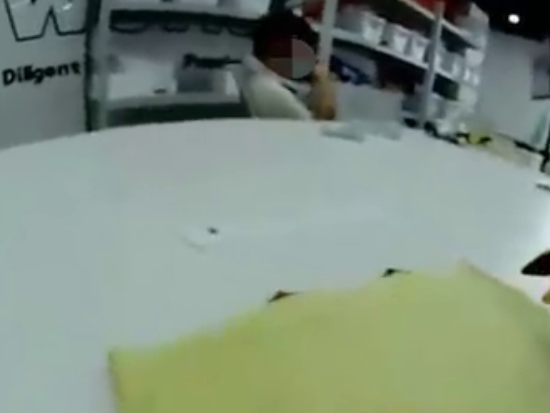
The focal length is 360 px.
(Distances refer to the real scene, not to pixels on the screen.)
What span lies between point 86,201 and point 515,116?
5453 millimetres

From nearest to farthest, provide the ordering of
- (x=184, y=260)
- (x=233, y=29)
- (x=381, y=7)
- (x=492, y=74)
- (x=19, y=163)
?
(x=184, y=260)
(x=19, y=163)
(x=233, y=29)
(x=381, y=7)
(x=492, y=74)

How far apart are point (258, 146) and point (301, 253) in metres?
0.420

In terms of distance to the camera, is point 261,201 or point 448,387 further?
point 261,201

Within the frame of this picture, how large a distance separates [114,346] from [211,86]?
2.475 m

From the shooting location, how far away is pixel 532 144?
5.257 ft

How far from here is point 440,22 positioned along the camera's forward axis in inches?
118.66

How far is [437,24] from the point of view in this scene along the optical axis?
3.014 meters

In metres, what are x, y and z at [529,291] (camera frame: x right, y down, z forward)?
(0.302, 0.081, 0.331)

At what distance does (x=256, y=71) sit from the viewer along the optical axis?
1381mm

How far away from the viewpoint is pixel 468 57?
3.981 meters

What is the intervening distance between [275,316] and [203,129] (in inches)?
26.61

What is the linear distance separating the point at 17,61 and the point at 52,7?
0.411 metres

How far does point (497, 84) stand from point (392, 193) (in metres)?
5.170

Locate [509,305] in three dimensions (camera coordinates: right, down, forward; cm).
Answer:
(23.0, 8.2, 28.1)

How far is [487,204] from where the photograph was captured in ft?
2.029

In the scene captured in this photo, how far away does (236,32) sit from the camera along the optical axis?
2586 millimetres

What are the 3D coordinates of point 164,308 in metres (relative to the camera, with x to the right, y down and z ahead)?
(-0.078, 0.071, 0.235)

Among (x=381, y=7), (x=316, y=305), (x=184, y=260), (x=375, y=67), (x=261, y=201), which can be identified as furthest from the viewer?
(x=375, y=67)

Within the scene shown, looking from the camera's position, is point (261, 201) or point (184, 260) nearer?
point (184, 260)

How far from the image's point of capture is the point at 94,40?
75.55 inches

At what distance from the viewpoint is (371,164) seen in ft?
2.322

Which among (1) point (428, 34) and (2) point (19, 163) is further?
(1) point (428, 34)
